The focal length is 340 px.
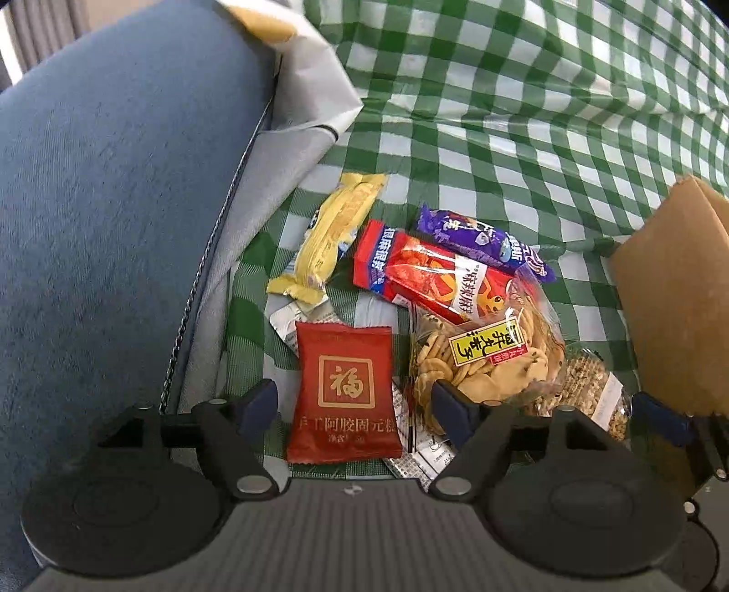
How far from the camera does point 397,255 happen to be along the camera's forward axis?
0.730 ft

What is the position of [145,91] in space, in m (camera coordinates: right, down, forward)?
(-0.103, -0.104, 0.117)

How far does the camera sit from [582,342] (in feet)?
0.74

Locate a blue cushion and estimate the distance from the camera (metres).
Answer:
(114,205), 0.101 metres

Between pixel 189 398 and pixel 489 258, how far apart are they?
213 millimetres

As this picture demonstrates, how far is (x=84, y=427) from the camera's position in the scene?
0.08 m

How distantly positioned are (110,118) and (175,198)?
0.06 meters

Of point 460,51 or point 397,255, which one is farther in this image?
point 460,51

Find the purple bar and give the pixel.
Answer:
[483, 239]

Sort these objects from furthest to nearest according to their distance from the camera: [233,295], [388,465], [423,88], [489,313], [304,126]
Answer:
[423,88]
[304,126]
[489,313]
[233,295]
[388,465]

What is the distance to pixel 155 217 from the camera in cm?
12.8

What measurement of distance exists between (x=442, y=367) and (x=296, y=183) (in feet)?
0.53

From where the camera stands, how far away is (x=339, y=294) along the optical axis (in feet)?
0.73

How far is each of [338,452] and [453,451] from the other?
63 mm

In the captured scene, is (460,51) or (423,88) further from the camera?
(423,88)

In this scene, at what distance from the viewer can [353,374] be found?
0.17m

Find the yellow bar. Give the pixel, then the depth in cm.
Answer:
(330, 239), 22.0 cm

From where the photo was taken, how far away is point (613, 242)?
0.851 ft

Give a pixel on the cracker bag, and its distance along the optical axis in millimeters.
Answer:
(483,360), 155 millimeters

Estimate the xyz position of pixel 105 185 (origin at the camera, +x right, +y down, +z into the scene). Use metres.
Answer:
(-0.095, -0.045, 0.097)

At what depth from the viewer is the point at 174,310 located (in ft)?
0.51

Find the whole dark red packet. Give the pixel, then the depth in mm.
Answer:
[343,394], 166 mm

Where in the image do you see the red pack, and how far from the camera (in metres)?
(438, 277), 0.220 metres
